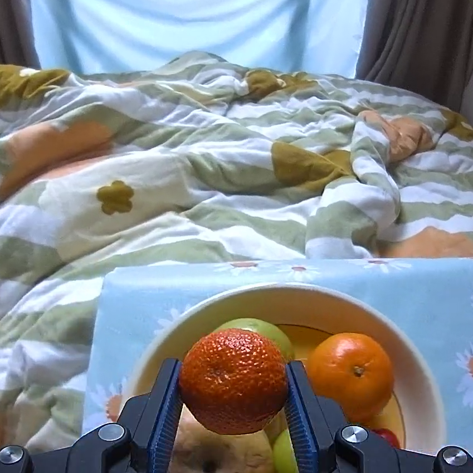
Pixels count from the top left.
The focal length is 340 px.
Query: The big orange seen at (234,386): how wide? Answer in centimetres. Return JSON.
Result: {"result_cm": 3.4}
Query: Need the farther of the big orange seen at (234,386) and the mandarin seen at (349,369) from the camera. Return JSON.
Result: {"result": "mandarin"}
